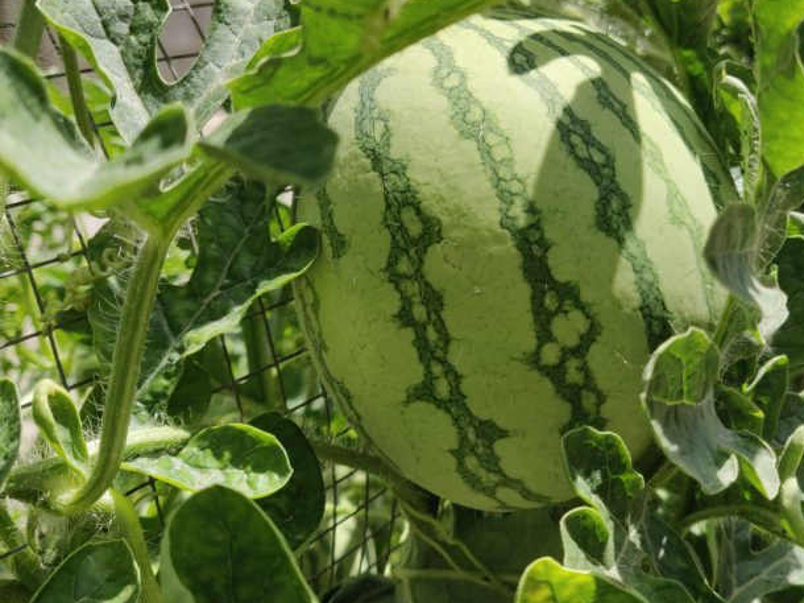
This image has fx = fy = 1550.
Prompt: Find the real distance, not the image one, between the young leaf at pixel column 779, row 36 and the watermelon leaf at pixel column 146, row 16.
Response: 8.8 inches

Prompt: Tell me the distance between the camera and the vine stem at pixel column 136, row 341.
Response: 20.6 inches

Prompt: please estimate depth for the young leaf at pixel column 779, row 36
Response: 20.1 inches

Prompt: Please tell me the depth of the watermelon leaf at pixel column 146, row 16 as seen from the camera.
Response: 21.9 inches

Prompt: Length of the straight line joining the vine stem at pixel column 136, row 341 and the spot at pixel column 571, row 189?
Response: 6.3 inches

